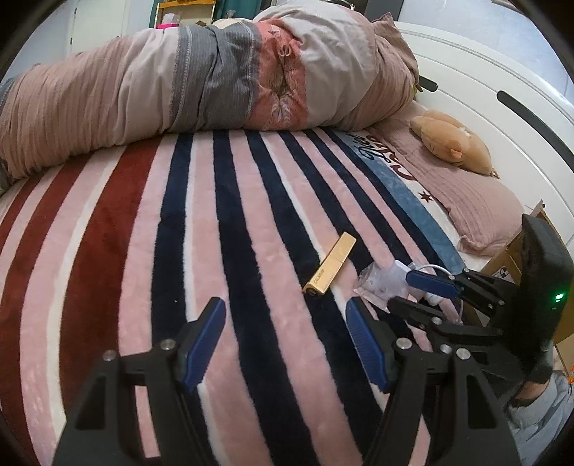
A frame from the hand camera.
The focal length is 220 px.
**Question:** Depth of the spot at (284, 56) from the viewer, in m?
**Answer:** About 0.30 m

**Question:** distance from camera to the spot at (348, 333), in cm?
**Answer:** About 18 cm

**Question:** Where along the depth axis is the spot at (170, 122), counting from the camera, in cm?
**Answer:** About 31 cm

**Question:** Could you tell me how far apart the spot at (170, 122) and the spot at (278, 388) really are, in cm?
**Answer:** About 42 cm

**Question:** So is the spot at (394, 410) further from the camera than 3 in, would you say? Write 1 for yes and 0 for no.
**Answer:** 0

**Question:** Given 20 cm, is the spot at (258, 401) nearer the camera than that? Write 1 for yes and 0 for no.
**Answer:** 1

